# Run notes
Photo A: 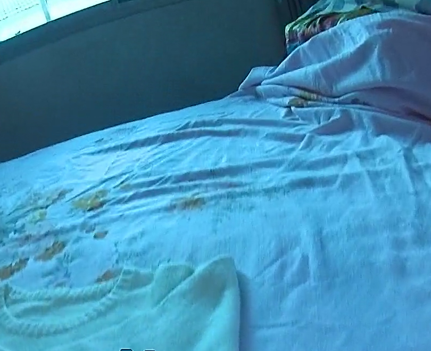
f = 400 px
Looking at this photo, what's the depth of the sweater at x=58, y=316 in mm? 363 mm
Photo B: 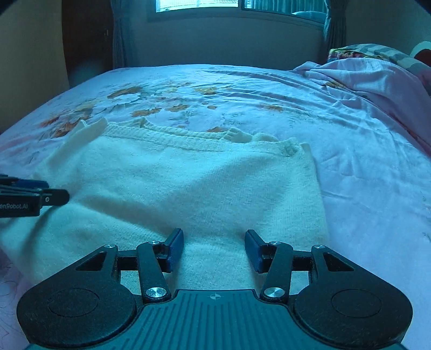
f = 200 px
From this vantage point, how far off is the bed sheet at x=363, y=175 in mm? 231 mm
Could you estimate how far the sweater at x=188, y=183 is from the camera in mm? 213 mm
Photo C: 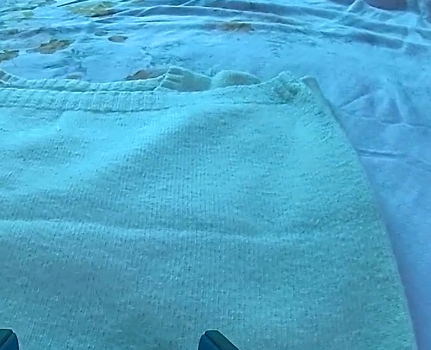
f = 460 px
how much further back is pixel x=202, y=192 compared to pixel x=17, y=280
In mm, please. 64 mm
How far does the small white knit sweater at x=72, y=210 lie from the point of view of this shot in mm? 230 mm
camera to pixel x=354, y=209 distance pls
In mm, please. 237 mm
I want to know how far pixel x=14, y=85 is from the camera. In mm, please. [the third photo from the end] 1792 mm
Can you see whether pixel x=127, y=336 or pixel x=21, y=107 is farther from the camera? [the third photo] pixel x=21, y=107
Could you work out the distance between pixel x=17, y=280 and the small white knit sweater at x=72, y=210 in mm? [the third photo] 52 mm
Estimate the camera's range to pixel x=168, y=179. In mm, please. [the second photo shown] 216 mm
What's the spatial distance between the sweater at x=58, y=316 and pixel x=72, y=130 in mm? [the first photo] 1632 mm
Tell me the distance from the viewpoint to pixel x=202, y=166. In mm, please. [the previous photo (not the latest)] 237 mm
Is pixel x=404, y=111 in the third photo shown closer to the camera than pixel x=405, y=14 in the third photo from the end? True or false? true
